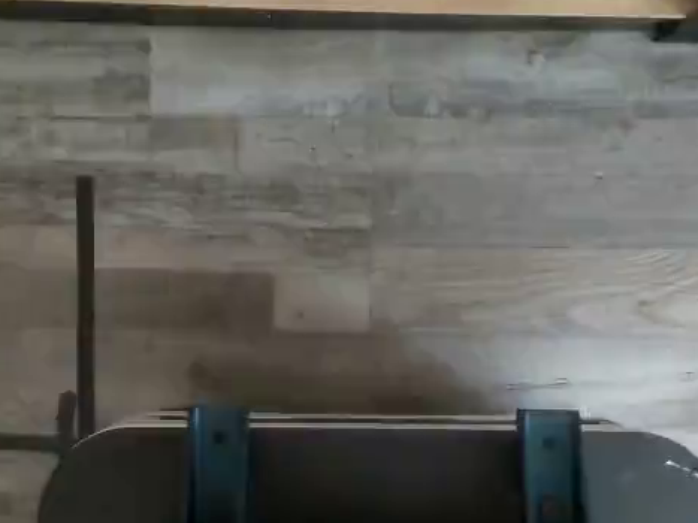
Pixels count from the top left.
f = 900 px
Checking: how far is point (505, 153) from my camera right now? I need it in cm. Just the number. 100.0
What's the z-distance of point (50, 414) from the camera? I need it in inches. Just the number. 38.9
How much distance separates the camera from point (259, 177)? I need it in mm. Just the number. 997
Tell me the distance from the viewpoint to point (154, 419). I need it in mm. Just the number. 681
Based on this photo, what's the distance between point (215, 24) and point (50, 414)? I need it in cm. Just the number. 46.7
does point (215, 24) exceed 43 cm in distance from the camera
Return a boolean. True
